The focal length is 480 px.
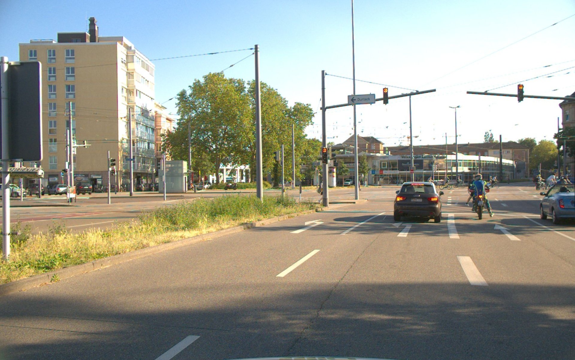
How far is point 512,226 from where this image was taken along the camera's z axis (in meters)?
15.8

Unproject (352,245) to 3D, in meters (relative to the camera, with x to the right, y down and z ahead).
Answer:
(1.37, 1.49, 11.04)

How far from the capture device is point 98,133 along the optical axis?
254ft

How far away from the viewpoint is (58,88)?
77501 mm

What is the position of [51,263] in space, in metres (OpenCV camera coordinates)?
(-3.80, 1.30, 7.65)

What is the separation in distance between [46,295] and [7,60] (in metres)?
4.10

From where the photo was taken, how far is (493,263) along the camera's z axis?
889 cm

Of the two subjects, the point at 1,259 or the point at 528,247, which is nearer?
the point at 1,259

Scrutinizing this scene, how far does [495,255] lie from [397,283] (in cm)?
370

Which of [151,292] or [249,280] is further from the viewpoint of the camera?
[249,280]

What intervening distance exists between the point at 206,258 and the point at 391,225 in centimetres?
845

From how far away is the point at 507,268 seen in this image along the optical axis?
8487mm

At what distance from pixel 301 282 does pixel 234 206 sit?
432 inches

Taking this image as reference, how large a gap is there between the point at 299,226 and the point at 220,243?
4229 millimetres

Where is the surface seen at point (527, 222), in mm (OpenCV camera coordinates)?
(8495, 1558, 17468)

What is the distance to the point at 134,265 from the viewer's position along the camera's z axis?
27.6 ft

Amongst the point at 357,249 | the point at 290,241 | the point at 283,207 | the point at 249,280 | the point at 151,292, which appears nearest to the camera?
the point at 151,292

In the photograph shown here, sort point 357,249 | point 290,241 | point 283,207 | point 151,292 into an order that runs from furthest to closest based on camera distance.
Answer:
point 283,207 > point 290,241 > point 357,249 > point 151,292

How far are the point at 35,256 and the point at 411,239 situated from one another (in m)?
8.42

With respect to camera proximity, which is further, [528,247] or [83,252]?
[528,247]

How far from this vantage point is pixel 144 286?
6809mm

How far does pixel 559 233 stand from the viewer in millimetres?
13815

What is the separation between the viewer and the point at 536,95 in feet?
82.4
